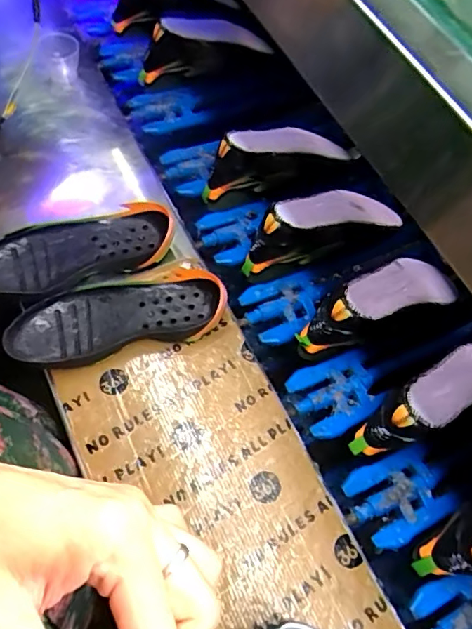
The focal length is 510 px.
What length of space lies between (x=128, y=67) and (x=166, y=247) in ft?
1.448

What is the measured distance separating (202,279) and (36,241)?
0.224 metres

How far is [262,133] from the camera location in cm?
79.2

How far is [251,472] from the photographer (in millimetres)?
554

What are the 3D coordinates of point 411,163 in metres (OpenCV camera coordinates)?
(0.118, -0.101, 0.345)

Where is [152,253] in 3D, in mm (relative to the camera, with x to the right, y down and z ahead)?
(-108, -78, 661)

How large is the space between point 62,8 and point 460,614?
3.728 ft

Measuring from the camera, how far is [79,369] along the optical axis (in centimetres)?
59.7

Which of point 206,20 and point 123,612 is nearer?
point 123,612

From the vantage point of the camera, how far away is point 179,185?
80.7 centimetres

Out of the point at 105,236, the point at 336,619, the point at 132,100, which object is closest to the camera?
the point at 336,619

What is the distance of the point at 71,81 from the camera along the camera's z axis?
33.47 inches

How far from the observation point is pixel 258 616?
487mm

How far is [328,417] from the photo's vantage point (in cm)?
63.5

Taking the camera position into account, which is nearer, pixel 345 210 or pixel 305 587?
pixel 305 587

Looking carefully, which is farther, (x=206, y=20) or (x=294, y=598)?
(x=206, y=20)

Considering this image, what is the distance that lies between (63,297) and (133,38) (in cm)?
58.6

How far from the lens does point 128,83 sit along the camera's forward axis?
932 millimetres

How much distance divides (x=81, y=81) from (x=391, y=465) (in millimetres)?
758

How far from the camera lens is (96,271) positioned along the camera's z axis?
655mm

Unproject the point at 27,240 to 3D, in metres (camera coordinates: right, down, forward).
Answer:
(-0.267, -0.095, 0.654)

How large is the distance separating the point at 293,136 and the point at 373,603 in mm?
660

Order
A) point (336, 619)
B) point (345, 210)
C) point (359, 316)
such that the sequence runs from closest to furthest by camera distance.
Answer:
1. point (336, 619)
2. point (359, 316)
3. point (345, 210)
